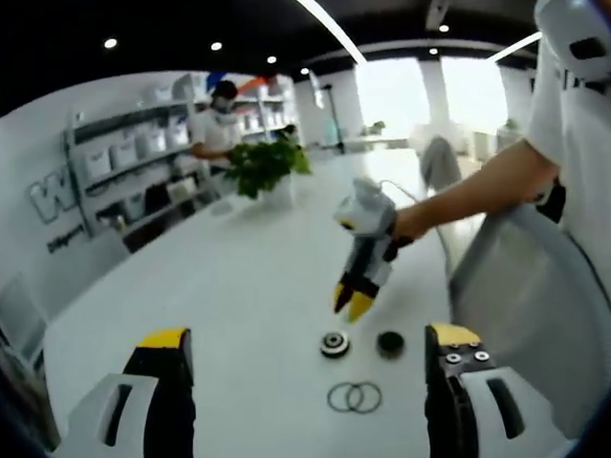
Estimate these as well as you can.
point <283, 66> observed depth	399 cm
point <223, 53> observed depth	277 cm
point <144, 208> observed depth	187 cm
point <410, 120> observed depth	419 cm
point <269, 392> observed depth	24 cm
